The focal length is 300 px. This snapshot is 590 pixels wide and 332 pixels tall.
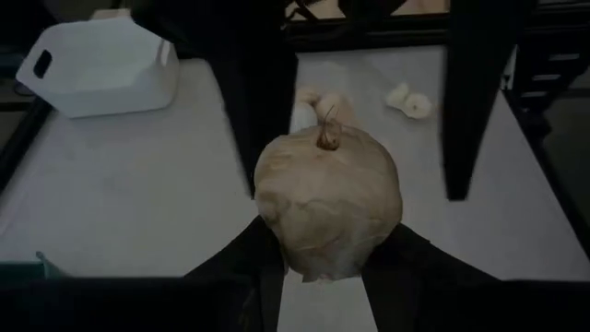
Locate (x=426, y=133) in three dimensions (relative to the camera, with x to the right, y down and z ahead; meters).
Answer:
(0.183, -0.051, 0.423)

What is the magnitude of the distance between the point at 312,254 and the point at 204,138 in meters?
0.400

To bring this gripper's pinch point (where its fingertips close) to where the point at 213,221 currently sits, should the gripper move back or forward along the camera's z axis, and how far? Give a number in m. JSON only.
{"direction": "forward", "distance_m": 0.266}

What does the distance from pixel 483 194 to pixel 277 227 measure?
37.4 centimetres

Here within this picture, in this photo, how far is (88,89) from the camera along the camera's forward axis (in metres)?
0.428

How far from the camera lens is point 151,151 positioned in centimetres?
44.1

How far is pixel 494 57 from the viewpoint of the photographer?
0.256 ft

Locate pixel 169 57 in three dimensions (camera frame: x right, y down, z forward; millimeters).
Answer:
(-200, -174, 464)

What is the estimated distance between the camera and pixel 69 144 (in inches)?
18.03

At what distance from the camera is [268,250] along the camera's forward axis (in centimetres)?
7.1

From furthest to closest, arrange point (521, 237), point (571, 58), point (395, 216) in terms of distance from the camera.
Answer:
point (571, 58) → point (521, 237) → point (395, 216)

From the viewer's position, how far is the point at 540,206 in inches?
14.00

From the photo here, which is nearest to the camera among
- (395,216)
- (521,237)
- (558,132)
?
(395,216)

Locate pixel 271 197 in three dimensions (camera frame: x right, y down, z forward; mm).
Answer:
(-7, 8, 82)

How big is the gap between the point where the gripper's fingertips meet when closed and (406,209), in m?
0.284

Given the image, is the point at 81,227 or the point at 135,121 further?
the point at 135,121

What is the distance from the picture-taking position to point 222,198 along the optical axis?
15.45 inches

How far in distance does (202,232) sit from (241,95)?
0.954 feet

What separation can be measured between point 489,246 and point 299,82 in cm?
35.4

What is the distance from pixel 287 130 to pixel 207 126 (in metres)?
0.351

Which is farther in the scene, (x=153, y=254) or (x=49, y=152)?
(x=49, y=152)

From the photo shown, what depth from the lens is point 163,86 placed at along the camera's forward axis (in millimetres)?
456

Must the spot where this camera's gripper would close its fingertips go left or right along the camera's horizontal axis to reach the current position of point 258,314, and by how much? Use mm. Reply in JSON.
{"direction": "left", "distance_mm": 18}

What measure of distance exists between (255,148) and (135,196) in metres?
0.353

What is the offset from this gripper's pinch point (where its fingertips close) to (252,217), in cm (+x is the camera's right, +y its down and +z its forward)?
(-6.7, 4.1, 26.6)

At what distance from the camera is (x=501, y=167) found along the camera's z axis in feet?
1.269

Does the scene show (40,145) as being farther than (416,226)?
Yes
